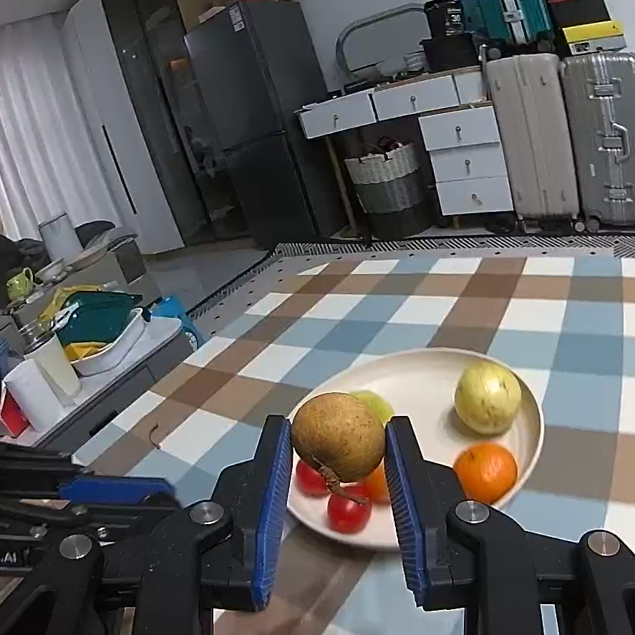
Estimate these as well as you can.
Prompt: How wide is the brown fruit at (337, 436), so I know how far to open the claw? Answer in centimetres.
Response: 2.7cm, roughly.

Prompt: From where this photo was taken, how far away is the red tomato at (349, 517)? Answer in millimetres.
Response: Looks like 249mm.

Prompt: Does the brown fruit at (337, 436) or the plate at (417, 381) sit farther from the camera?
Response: The plate is farther.

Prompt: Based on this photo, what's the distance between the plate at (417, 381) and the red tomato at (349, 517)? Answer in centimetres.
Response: About 15.7cm apart.

